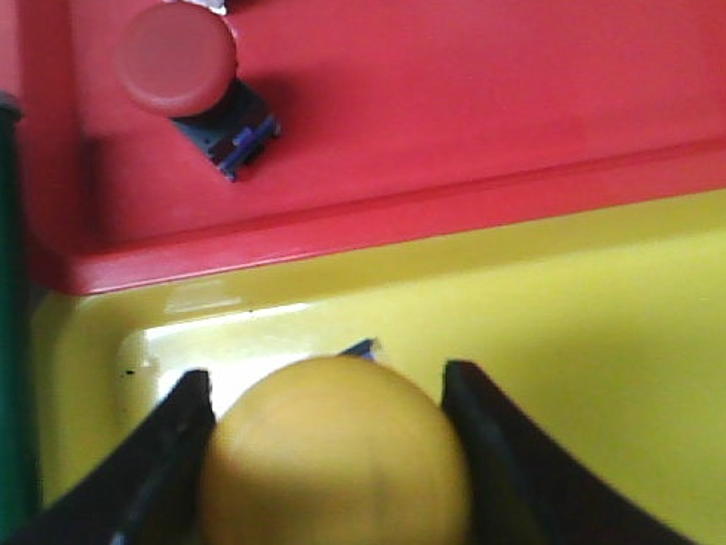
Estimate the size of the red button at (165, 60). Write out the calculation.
Physical span ≈ 3.7 cm
Edge pixels: (116, 60), (235, 60)
Span in the image = 235 - 116 = 119 px
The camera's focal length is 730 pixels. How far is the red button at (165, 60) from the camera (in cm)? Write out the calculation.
Distance = focal length × physical span / span in the image = 730 × 3.7 / 119 = 22.7 cm
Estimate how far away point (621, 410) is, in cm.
26.6
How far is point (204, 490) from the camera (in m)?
0.094
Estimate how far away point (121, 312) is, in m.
0.271
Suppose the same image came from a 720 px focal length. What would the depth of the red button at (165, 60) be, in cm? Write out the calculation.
Distance = focal length × physical span / span in the image = 720 × 3.7 / 119 = 22.4 cm
